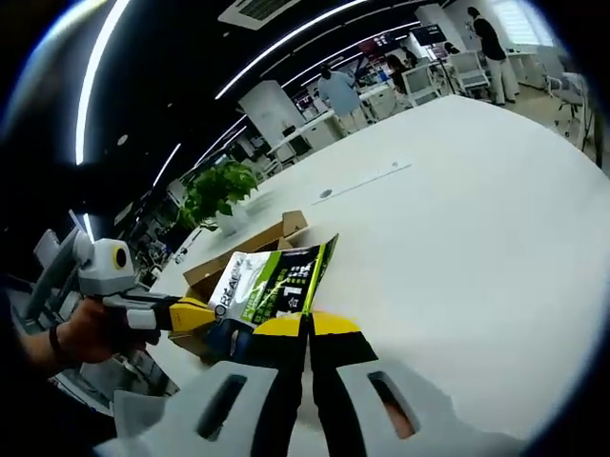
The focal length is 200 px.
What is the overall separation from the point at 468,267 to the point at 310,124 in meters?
3.45

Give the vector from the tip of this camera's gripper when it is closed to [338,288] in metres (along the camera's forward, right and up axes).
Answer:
(0.169, 0.039, -0.042)

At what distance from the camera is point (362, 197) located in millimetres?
453

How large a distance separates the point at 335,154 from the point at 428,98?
2035mm

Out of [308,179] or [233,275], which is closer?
[233,275]

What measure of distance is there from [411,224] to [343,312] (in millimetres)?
179

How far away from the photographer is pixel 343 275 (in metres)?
0.31

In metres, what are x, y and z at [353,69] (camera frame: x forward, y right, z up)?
(4.529, 1.399, 4.639)

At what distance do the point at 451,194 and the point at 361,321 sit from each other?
0.861 feet

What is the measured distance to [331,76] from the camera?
2.06m

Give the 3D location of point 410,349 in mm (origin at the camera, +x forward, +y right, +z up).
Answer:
(164, 112, -135)

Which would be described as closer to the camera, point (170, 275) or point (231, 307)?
point (231, 307)

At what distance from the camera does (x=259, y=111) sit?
16.545 ft

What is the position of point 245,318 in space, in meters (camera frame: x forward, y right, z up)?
(0.159, -0.054, -0.083)

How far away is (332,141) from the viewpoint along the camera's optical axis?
302.5 cm

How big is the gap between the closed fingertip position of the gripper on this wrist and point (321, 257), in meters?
0.04

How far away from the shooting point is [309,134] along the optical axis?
3.05 metres

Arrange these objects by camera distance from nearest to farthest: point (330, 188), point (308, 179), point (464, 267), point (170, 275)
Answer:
point (464, 267) → point (330, 188) → point (308, 179) → point (170, 275)

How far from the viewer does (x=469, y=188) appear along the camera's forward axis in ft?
0.86

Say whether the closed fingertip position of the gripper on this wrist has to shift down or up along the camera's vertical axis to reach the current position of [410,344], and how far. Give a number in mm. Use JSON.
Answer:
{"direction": "down", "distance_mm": 75}

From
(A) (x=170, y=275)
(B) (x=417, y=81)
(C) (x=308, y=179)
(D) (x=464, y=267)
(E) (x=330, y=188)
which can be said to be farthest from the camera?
(B) (x=417, y=81)

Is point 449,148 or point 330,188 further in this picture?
point 330,188

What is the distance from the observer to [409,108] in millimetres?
2029

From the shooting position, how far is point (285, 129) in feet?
17.19

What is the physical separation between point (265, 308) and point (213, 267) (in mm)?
443

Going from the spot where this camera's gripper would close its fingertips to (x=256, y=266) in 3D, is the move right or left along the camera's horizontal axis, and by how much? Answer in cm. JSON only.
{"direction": "left", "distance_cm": 5.8}

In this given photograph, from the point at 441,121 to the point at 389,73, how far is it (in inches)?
96.48
